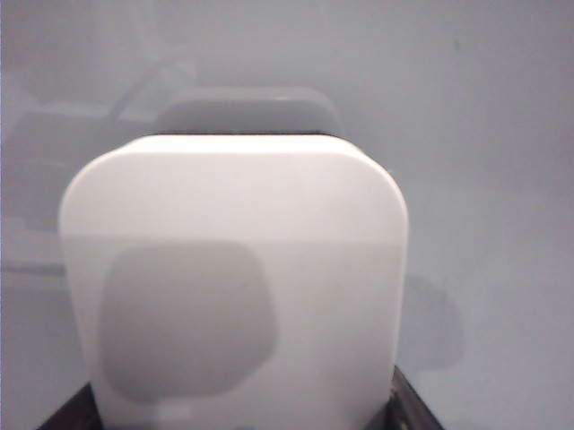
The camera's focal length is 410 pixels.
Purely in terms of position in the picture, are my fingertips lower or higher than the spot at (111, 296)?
Lower.
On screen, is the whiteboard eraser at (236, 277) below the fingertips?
No.
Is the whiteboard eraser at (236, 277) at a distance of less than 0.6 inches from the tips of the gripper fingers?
No.
